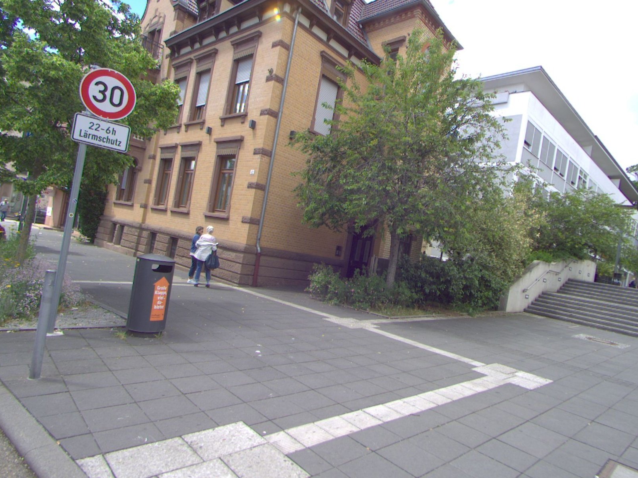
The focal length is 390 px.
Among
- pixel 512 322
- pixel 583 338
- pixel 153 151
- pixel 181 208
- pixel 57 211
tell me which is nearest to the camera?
pixel 583 338

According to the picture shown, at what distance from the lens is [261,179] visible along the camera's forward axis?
1271 centimetres

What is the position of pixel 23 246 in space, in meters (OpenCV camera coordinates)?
(-5.07, 0.14, 7.13)

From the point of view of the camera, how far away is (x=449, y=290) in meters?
11.4

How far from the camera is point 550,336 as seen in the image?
9.73 metres

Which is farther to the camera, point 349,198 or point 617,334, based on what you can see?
point 617,334

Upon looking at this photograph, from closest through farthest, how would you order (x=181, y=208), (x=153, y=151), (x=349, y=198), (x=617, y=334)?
(x=349, y=198), (x=617, y=334), (x=181, y=208), (x=153, y=151)

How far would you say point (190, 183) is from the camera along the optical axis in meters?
16.1

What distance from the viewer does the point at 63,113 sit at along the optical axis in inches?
243

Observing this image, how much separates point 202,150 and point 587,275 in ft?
65.1

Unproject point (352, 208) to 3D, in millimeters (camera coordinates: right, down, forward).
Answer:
(777, -675, 9006)

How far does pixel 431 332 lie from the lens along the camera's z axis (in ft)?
27.5

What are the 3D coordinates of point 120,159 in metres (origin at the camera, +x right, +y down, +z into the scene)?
(-3.65, -1.41, 7.57)

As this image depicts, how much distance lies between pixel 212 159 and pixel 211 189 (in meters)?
1.09

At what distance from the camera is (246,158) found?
43.2ft

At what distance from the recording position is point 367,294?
1052 cm

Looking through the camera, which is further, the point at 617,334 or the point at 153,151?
the point at 153,151

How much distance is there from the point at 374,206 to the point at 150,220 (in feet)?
40.2

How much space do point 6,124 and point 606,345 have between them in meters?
13.0

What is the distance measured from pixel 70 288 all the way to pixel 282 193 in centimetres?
735

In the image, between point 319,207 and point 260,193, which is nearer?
point 319,207

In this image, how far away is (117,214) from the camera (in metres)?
20.3

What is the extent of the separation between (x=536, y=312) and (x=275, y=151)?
11208 mm
